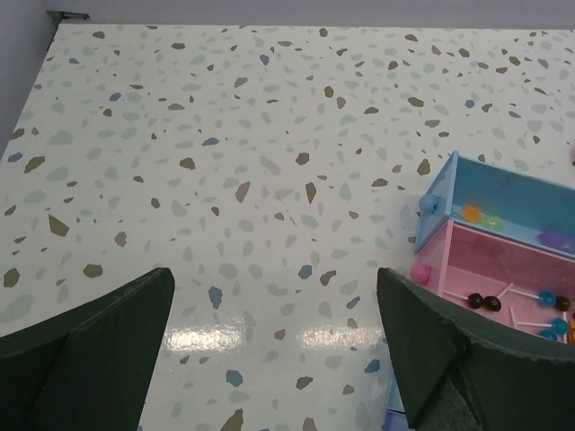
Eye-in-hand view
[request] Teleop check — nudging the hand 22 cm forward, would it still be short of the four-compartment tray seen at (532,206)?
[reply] no
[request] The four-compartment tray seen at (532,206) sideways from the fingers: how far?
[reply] right by 0.252 m
